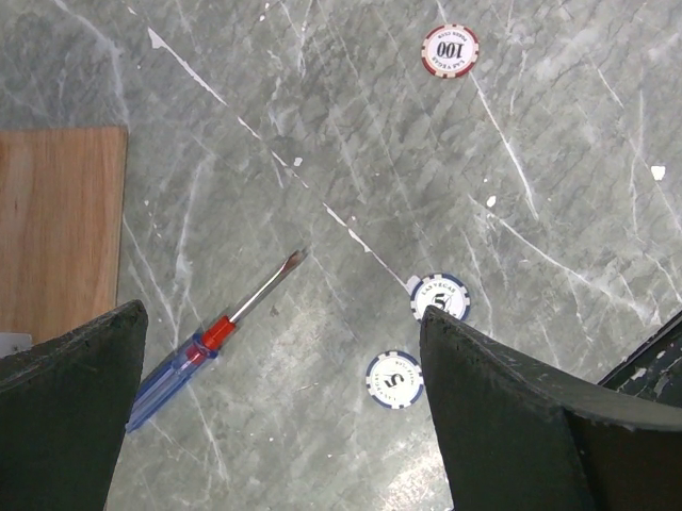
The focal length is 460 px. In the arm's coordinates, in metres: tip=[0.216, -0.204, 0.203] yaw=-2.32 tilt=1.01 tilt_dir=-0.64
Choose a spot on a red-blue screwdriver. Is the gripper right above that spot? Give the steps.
Red-blue screwdriver: pixel (192, 363)
Going straight down, the gripper lands at: (340, 312)
Gap right in the picture ≈ -0.108 m
Gap up in the picture ≈ -0.039 m
Picture right, in the arm's axes = (cos(yaw), sin(yaw)) = (cos(-2.32), sin(-2.32)) = (-0.681, -0.732)
Picture up, in the arm's axes = (-sin(yaw), cos(yaw)) = (0.732, -0.681)
Move = gap right · picture right + gap up · picture up = -0.108 · (-0.681, -0.732) + (-0.039) · (0.732, -0.681) = (0.045, 0.106) m
New position = tip + move = (0.216, -0.204) + (0.045, 0.106) = (0.261, -0.098) m
Length of the move = √(0.045² + 0.106²) = 0.115 m
Lined up (within 0.02 m)? 0.115 ≥ 0.02, so no
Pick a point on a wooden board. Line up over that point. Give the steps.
Wooden board: pixel (5, 228)
Going straight down, the gripper lands at: (340, 312)
Gap right in the picture ≈ -0.279 m
Gap up in the picture ≈ 0.067 m
Picture right, in the arm's axes = (cos(yaw), sin(yaw)) = (cos(-2.32), sin(-2.32)) = (-0.681, -0.732)
Picture up, in the arm's axes = (-sin(yaw), cos(yaw)) = (0.732, -0.681)
Move = gap right · picture right + gap up · picture up = -0.279 · (-0.681, -0.732) + 0.067 · (0.732, -0.681) = (0.239, 0.159) m
New position = tip + move = (0.216, -0.204) + (0.239, 0.159) = (0.455, -0.045) m
Length of the move = √(0.239² + 0.159²) = 0.287 m
Lined up already (within 0.02 m)? 0.287 ≥ 0.02, so no
